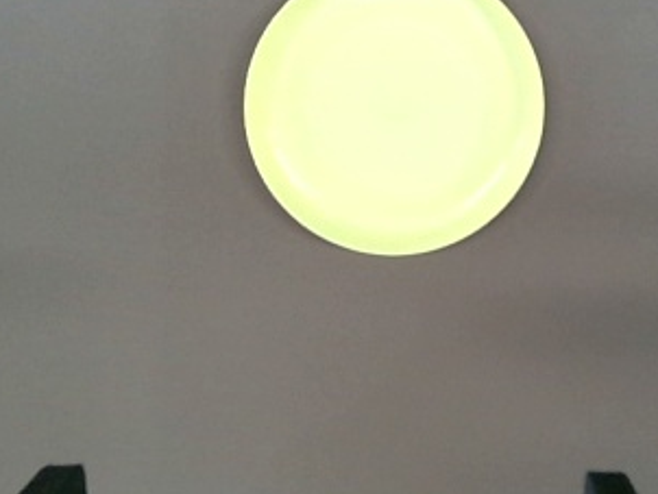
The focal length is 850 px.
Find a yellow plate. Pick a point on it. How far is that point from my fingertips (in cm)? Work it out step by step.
Where the fingertips would meet: at (344, 492), depth ~ 16.4 cm
Yellow plate: at (391, 85), depth ~ 53.1 cm
Ahead = object depth - fingertip depth = 53.1 - 16.4 = 36.7 cm
Right of the fingertips ~ 0.5 cm
Down from the fingertips ~ -12.3 cm
Straight-line distance = sqrt(ahead**2 + right**2 + down**2) = sqrt(36.7**2 + 0.5**2 + (-12.3)**2) = 38.7 cm
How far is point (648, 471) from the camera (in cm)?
59.4
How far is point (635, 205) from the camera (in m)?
0.554
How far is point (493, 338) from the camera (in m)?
0.571
